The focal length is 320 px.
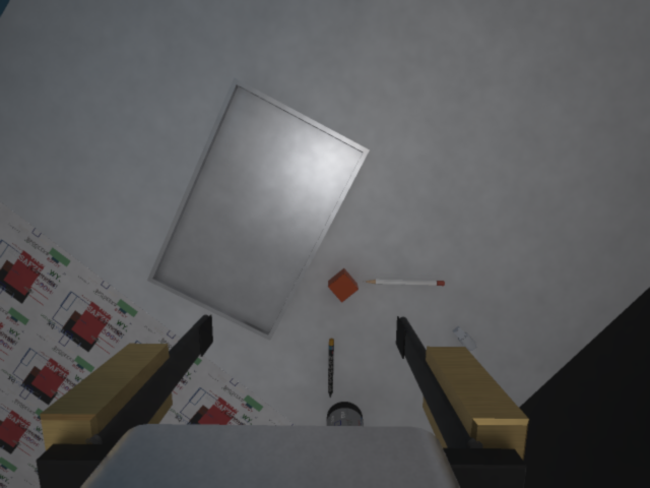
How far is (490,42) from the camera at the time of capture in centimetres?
40.8

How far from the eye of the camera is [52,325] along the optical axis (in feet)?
4.297

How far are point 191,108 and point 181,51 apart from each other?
2.76 inches

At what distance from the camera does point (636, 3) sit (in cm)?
39.6

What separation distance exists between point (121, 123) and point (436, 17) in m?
0.431

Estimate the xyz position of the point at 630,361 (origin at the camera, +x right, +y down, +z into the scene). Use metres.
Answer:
(0.548, 0.211, 0.583)

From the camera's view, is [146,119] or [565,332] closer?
[146,119]

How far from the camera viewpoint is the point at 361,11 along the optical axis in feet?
1.332

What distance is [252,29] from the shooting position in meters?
0.413

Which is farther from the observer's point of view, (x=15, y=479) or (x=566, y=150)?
(x=15, y=479)

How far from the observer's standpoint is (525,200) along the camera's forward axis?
1.446 ft

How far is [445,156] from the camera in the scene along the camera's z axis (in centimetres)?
43.3

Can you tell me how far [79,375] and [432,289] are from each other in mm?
1541

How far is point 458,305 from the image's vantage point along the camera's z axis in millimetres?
469

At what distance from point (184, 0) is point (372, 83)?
0.849 feet

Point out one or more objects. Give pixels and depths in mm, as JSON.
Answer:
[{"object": "pen", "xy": [330, 366], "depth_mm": 483}, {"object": "tray", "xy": [255, 209], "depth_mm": 450}, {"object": "cube", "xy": [342, 285], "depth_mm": 437}, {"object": "pencil", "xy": [406, 282], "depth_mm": 458}]

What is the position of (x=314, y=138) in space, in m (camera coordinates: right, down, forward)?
(-0.014, -0.140, 0.431)

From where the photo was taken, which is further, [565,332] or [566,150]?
[565,332]
